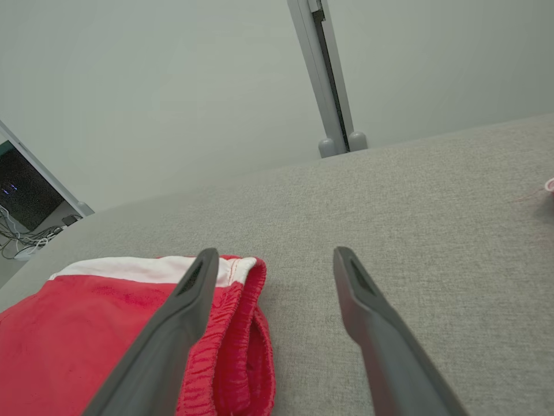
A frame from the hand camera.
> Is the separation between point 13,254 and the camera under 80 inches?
yep
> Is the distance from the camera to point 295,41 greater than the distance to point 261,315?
yep
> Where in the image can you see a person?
I don't see any person in this image.
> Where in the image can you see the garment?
92,323
